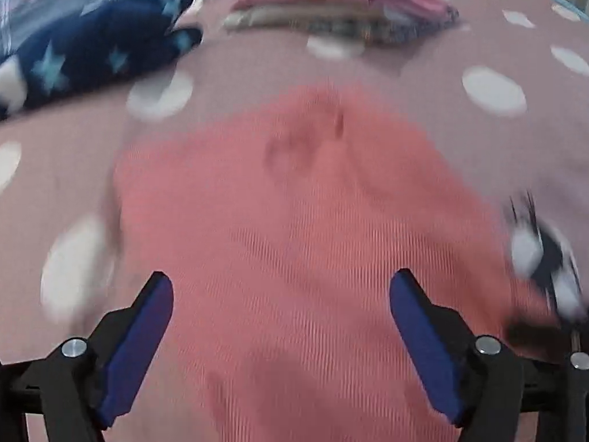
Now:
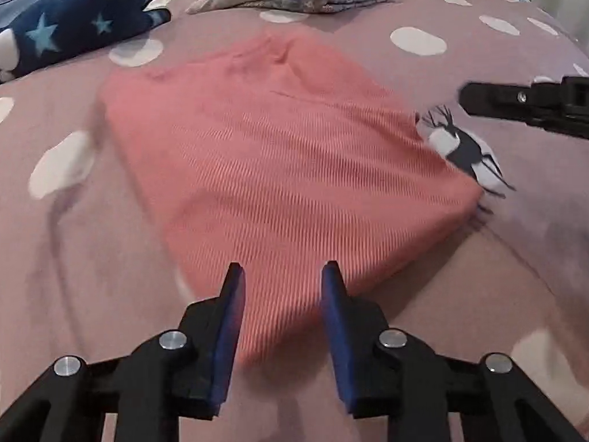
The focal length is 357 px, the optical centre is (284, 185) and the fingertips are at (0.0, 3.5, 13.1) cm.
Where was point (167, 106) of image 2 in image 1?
[198, 199]
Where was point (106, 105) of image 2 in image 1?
[121, 194]
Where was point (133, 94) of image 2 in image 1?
[154, 175]
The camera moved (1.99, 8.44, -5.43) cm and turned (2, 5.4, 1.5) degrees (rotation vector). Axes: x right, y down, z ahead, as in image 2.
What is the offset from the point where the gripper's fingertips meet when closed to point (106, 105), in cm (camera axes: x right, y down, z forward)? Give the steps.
In image 1: (121, 194)
Lens distortion: too large to triangulate
Estimated depth ≈ 28.5 cm
Right of the camera ≈ -16.0 cm
Down from the camera ≈ -7.1 cm
Offset = (right, down, depth) - fingertips = (-16.0, -7.1, 28.5) - (0.0, 3.5, 13.1) = (-16.0, -10.6, 15.4) cm
Between the fingers? no
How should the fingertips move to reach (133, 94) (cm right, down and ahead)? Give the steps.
In image 1: (154, 175)
Lens distortion: too large to triangulate
Estimated depth ≈ 27.8 cm
Right of the camera ≈ -12.9 cm
Down from the camera ≈ -7.8 cm
Offset = (right, down, depth) - fingertips = (-12.9, -7.8, 27.8) - (0.0, 3.5, 13.1) = (-12.9, -11.3, 14.7) cm
Between the fingers? no
